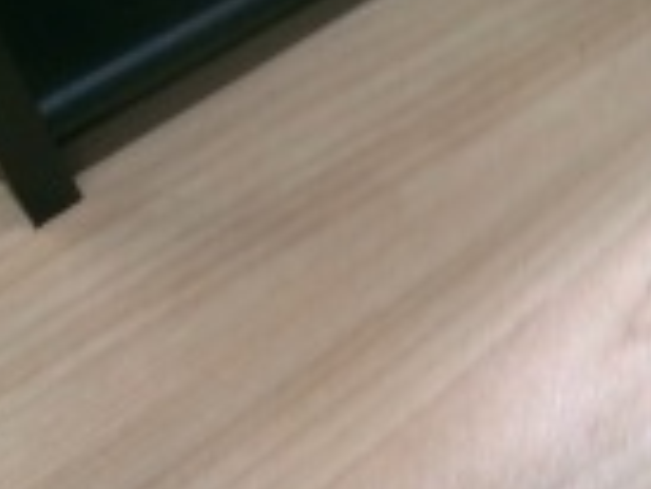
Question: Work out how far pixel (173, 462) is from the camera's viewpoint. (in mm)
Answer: approximately 183 mm

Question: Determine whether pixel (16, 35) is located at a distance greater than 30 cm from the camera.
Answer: no

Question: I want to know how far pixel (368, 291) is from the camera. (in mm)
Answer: approximately 203 mm

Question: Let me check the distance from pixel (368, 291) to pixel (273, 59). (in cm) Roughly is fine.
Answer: approximately 8 cm

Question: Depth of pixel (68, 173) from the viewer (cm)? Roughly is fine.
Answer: approximately 23 cm

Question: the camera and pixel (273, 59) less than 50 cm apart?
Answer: yes

